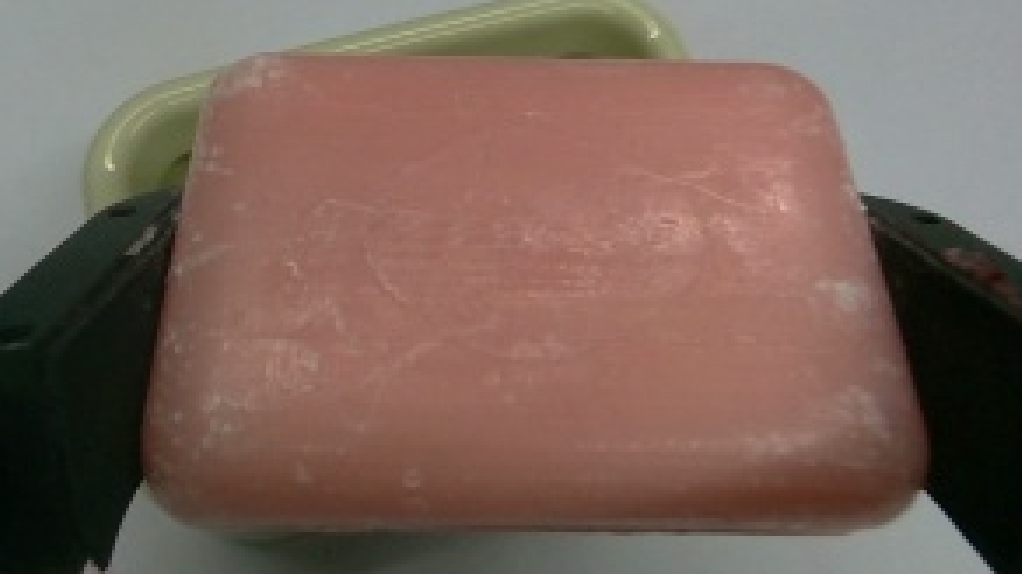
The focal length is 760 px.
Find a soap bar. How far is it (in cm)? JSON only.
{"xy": [530, 316], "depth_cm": 7.2}
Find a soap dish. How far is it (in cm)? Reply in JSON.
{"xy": [572, 19], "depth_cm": 16.0}
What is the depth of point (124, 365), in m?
0.072
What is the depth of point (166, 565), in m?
0.142
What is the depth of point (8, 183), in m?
0.173
